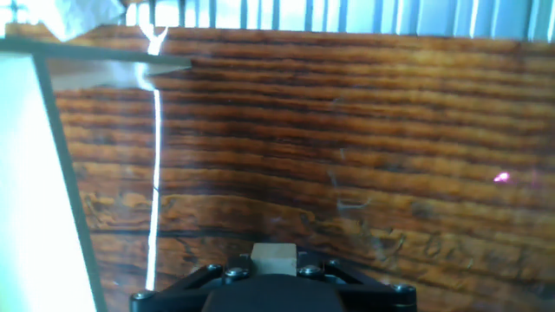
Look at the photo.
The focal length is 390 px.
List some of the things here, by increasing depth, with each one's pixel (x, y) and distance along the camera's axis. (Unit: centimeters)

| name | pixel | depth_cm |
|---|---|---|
| white panel | [42, 268] | 27.6 |
| white panel | [5, 13] | 52.6 |

